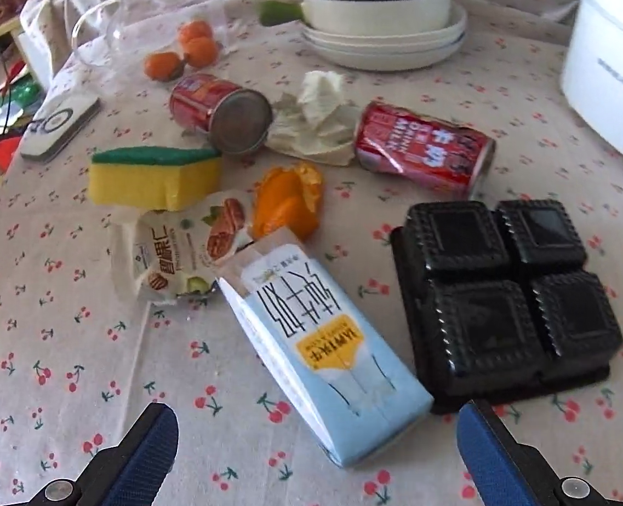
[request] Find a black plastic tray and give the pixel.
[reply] (506, 300)
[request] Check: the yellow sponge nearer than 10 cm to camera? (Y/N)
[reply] N
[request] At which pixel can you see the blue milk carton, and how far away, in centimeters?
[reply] (325, 355), 15.8 cm
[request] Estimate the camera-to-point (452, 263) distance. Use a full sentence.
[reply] In this image, the depth of point (452, 263) is roughly 17.9 cm.
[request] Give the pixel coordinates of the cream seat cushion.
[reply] I'd need a view that shows the cream seat cushion, and this one doesn't.
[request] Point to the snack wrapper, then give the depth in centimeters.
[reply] (177, 256), 22.3 cm
